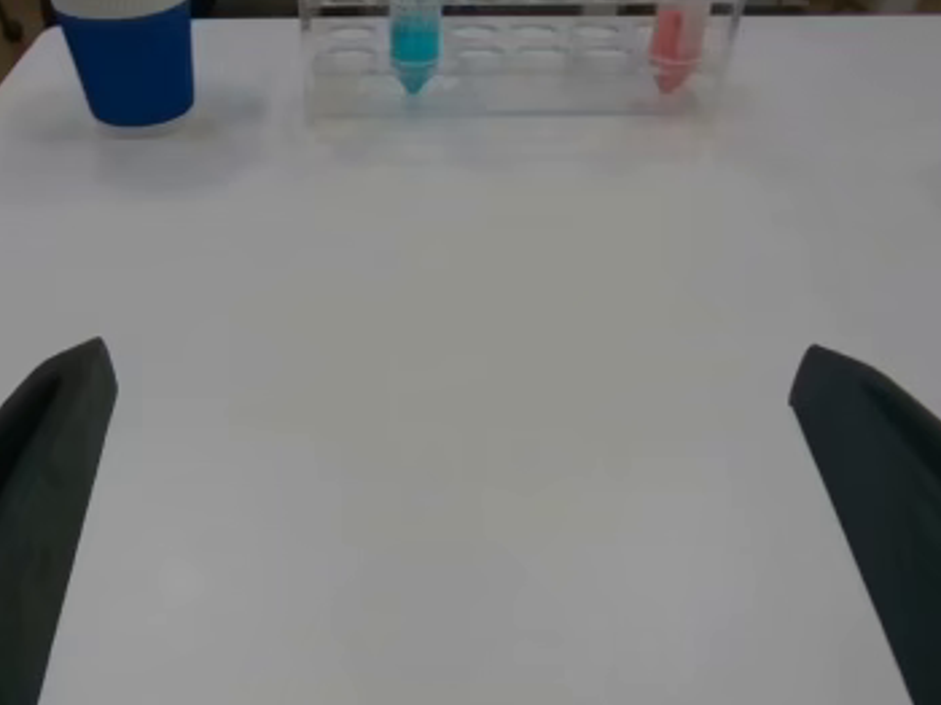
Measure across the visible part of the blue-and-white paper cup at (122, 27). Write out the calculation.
True size ≈ 6.4 cm
Endpoints: (62, 29), (188, 26)
Size in pixels = √((188 - 62)² + (29 - 26)²) = 126 px
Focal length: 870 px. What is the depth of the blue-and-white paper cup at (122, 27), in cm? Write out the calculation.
Depth = focal length · true size / size in pixels = 870 · 6.4 / 126 = 44.2 cm
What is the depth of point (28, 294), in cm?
38.0
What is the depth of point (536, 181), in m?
0.452
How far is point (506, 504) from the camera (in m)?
0.294
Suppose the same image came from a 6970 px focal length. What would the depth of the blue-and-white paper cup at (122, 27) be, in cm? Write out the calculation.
Depth = focal length · true size / size in pixels = 6970 · 6.4 / 126 = 354.0 cm
